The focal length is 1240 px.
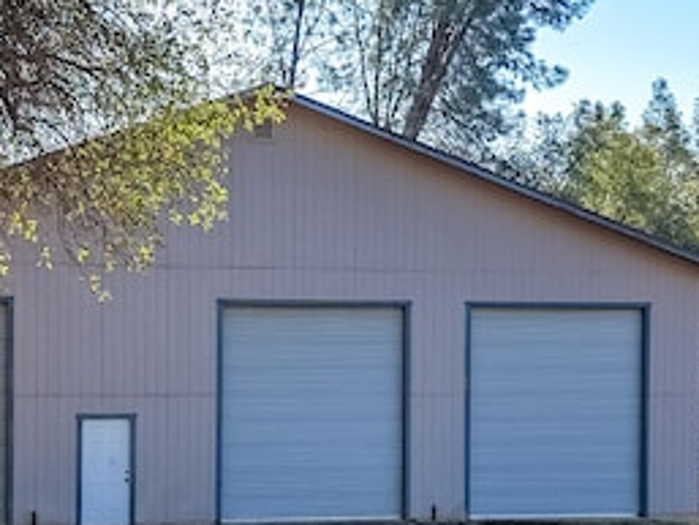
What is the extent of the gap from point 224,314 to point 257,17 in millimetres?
7907

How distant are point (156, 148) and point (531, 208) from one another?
9.22m

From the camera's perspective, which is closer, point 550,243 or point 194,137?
point 194,137

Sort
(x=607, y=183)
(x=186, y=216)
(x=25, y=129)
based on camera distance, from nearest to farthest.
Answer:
(x=25, y=129)
(x=186, y=216)
(x=607, y=183)

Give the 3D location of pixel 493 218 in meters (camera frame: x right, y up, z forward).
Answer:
(1.79, 0.56, 15.70)

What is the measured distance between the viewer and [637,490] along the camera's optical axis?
53.6 ft

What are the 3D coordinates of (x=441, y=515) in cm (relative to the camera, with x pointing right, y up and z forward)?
(111, -308, 1544)

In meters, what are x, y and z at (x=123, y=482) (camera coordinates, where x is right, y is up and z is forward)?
(-2.63, -2.55, 14.34)

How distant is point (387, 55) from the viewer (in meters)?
25.3

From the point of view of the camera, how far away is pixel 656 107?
35.5 metres

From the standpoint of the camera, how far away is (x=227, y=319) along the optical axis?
14835 mm

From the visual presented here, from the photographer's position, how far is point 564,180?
29249mm

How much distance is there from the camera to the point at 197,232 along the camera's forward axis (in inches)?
574

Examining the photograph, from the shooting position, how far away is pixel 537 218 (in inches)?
623

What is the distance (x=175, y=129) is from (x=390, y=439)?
29.1ft

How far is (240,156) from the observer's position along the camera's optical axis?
48.7ft

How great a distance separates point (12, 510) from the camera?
13996mm

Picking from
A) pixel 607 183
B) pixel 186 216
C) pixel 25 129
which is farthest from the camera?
pixel 607 183

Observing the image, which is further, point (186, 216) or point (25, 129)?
point (186, 216)

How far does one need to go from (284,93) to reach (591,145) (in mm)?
21087

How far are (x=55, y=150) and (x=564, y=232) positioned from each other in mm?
9739

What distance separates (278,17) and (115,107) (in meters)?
1.52
